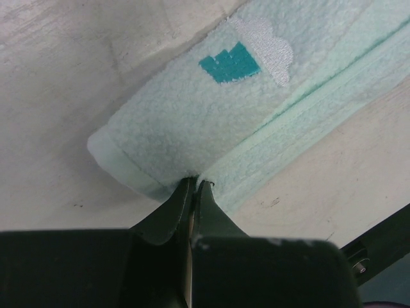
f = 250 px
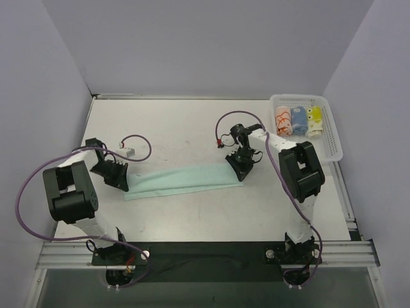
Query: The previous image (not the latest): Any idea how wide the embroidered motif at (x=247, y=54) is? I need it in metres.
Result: 0.016 metres
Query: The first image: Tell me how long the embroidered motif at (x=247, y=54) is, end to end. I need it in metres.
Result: 0.023 metres
